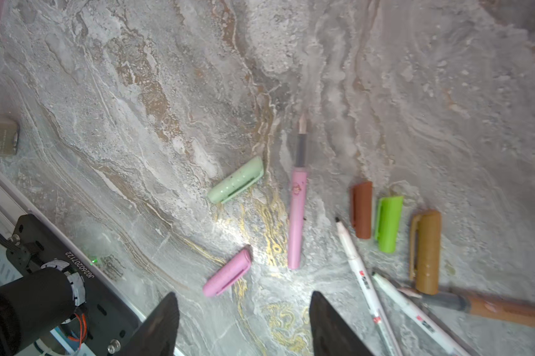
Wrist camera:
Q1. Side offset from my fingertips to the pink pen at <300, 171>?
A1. right: 47 mm

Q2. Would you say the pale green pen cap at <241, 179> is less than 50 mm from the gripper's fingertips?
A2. no

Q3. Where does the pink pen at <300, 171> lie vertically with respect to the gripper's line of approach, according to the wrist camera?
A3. up: 19 mm

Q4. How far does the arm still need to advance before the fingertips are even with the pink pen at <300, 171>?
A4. 97 mm

